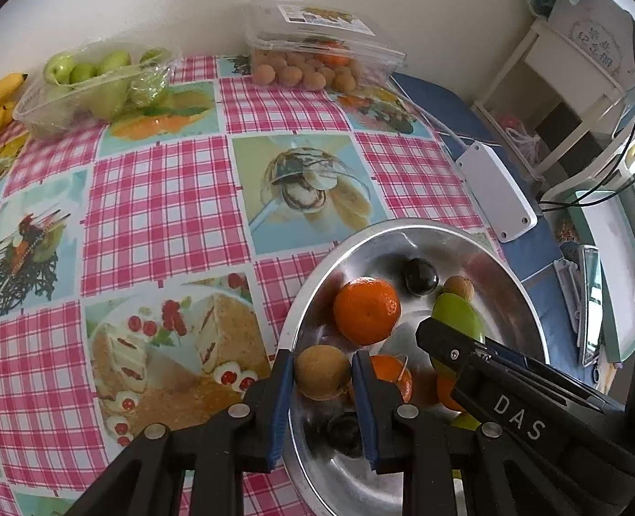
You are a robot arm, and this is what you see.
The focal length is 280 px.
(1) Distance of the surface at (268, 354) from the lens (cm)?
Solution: 15.5 cm
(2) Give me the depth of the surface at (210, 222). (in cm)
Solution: 18.3 cm
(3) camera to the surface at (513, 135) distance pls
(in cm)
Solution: 41.0 cm
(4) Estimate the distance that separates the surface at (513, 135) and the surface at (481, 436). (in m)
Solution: 0.568 m
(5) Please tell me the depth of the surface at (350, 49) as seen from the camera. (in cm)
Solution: 23.0 cm
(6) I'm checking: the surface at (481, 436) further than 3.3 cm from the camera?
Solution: yes
